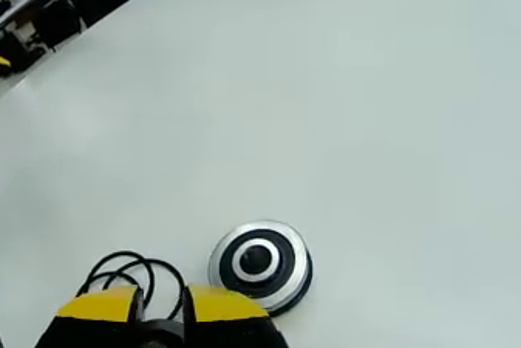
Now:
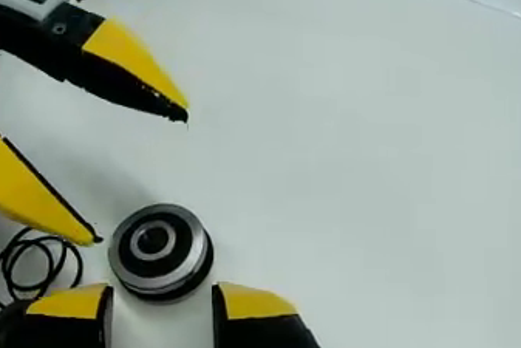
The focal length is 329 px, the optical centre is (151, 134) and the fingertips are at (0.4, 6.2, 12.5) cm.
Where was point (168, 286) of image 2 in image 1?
[275, 306]
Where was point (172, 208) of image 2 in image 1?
[268, 224]
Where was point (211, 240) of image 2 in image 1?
[310, 256]
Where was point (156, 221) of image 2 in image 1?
[257, 240]
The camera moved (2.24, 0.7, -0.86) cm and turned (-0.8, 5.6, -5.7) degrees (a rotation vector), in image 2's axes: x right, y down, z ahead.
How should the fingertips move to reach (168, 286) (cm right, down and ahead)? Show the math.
In image 1: (275, 306)
Lens distortion: too large to triangulate
Estimated depth ≈ 11.6 cm
Right of the camera ≈ 0.6 cm
Down from the camera ≈ 5.8 cm
Offset = (right, down, depth) - fingertips = (0.6, 5.8, 11.6) - (0.4, 6.2, 12.5) = (0.2, -0.4, -0.9) cm
Between the fingers? yes
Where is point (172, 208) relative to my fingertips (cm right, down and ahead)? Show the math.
In image 1: (268, 224)
Lens distortion: too large to triangulate
Estimated depth ≈ 13.8 cm
Right of the camera = (x - centre x) × depth / focal length = (172 - 151) × 13.8 / 329 = 0.9 cm
Down from the camera = (y - centre y) × depth / focal length = (208 - 134) × 13.8 / 329 = 3.1 cm
Offset = (right, down, depth) - fingertips = (0.9, 3.1, 13.8) - (0.4, 6.2, 12.5) = (0.5, -3.1, 1.3) cm
Between the fingers? no
